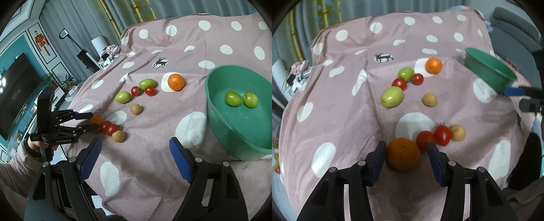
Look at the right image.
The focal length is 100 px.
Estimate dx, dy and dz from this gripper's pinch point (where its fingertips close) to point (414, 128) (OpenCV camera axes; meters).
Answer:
(0.012, -0.014, 0.043)

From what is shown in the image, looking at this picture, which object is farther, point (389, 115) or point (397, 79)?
point (397, 79)

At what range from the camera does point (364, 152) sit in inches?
4.74

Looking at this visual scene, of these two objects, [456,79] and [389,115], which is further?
[456,79]

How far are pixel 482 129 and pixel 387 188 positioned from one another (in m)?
0.189

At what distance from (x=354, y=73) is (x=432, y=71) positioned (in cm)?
23.8

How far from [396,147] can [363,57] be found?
0.398m

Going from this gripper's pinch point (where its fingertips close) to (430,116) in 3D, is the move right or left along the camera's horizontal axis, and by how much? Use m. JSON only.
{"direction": "right", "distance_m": 0.043}

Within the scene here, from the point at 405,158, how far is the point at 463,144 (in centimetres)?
10.2

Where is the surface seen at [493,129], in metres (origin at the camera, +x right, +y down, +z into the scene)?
(0.171, 0.026, 0.154)

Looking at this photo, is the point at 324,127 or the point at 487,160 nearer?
the point at 487,160

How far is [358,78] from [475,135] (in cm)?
27.3

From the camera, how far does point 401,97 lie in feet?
0.641

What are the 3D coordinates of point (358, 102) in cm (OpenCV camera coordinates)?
(-9.1, -2.6, 18.0)

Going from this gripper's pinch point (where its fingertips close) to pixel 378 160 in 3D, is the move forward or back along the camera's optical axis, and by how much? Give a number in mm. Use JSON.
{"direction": "back", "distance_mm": 47}

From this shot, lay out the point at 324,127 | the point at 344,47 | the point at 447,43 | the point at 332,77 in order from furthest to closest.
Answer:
the point at 447,43, the point at 344,47, the point at 332,77, the point at 324,127

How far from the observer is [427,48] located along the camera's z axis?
0.402 metres

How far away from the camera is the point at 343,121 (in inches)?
7.10

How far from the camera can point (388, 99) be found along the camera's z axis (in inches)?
7.13

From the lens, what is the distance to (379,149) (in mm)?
96

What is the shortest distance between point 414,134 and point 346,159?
0.111 meters

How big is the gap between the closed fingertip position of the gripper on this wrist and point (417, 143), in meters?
0.017

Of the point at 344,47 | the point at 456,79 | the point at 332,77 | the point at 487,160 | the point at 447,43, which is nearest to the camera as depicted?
the point at 487,160

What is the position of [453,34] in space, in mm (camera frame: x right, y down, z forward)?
(303, -528, 474)

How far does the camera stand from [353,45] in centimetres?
40.7

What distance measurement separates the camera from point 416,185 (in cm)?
11.3

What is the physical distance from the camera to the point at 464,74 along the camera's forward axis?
0.790ft
